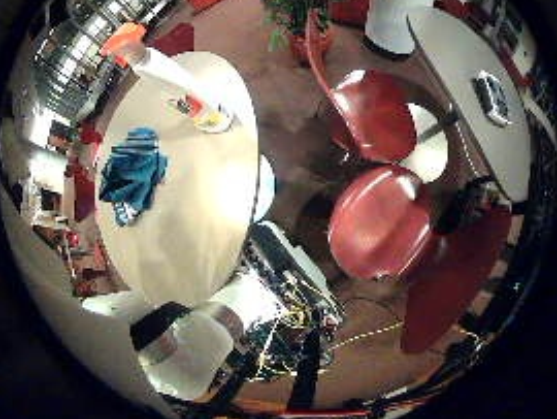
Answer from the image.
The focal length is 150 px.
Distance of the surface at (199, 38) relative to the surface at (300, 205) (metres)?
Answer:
2.602 metres
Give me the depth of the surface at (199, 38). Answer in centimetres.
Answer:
112.0 centimetres
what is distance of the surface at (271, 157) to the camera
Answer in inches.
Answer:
42.0 inches
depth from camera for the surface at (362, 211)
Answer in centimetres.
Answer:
63.1 centimetres
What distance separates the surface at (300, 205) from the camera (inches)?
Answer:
41.8 inches
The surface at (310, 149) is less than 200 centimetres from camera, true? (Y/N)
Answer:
Y
